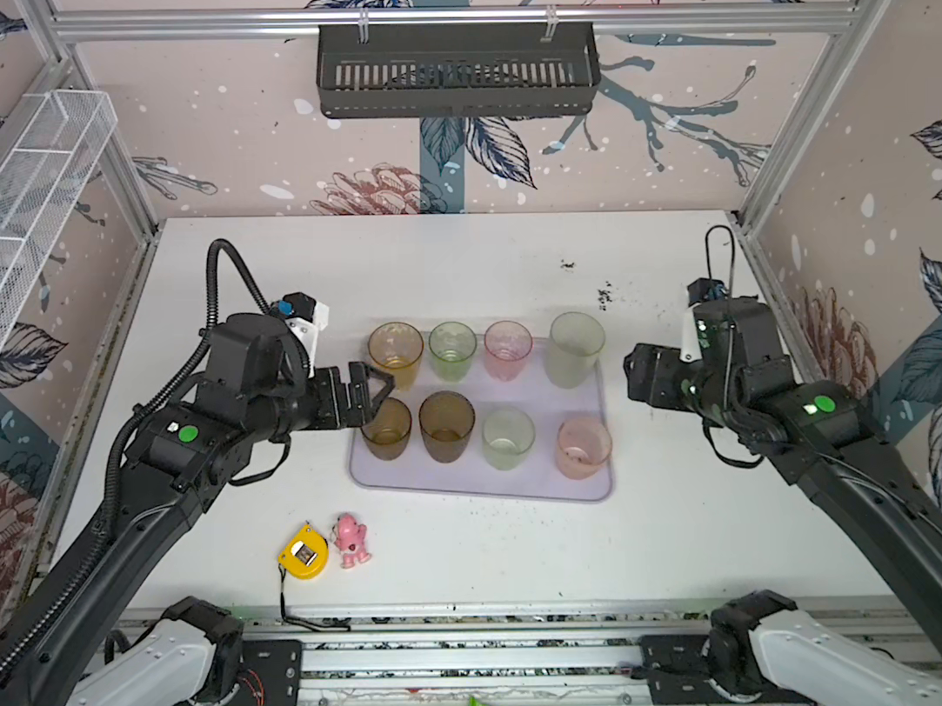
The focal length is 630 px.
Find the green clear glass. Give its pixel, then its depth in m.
(452, 345), 1.002 m
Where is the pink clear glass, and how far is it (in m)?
(509, 345), 1.019 m
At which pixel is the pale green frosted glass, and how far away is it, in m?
(576, 339), 0.931 m
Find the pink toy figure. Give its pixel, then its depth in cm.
(349, 534), 83.0 cm
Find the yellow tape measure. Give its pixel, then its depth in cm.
(303, 553), 81.6 cm
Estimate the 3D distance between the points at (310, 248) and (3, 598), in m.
0.709
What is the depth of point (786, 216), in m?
1.186
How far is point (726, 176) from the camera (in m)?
1.204
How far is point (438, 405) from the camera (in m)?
0.881
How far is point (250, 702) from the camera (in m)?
0.721
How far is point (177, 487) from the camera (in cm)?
49.2
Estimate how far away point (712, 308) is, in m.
0.603
